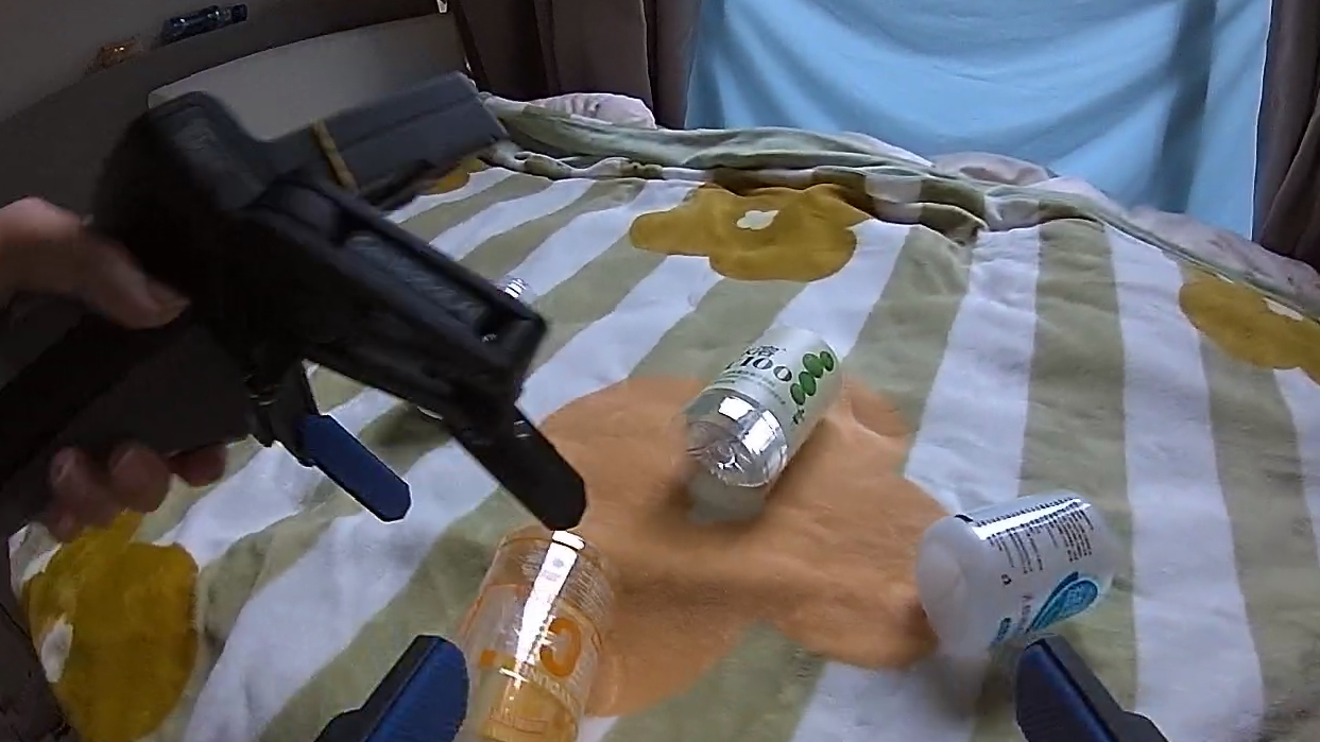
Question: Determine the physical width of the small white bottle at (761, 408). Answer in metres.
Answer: Approximately 0.061 m.

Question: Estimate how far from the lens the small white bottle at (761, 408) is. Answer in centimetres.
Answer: Maybe 34.8 cm.

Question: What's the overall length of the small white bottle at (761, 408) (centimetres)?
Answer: Roughly 10.6 cm.

